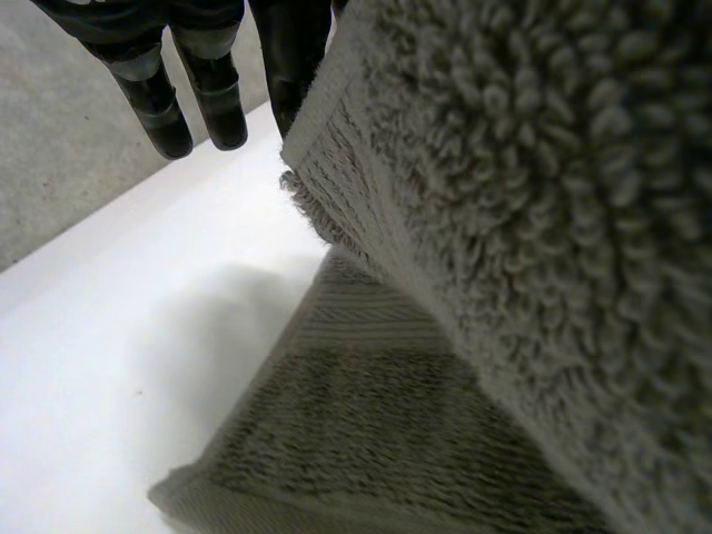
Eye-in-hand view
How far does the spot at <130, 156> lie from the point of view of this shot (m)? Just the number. 0.519
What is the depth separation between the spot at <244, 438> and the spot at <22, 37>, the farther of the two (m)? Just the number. 0.302
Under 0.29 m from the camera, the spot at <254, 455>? Yes.
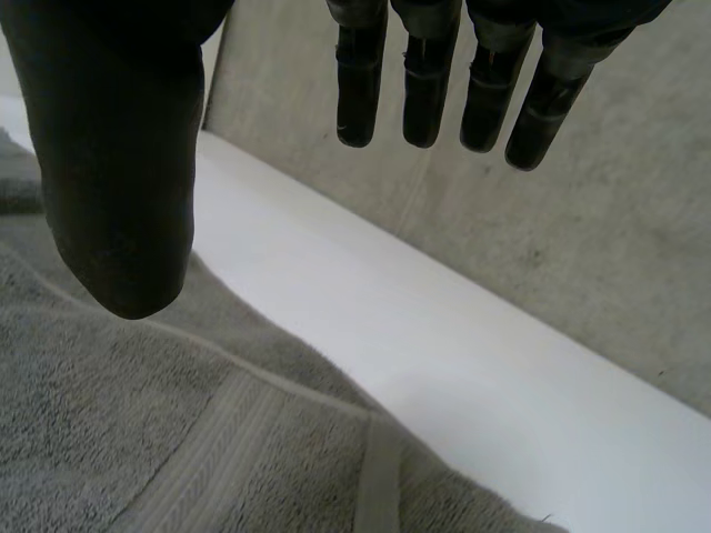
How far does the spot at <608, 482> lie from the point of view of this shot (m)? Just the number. 0.317
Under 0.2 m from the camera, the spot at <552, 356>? No.
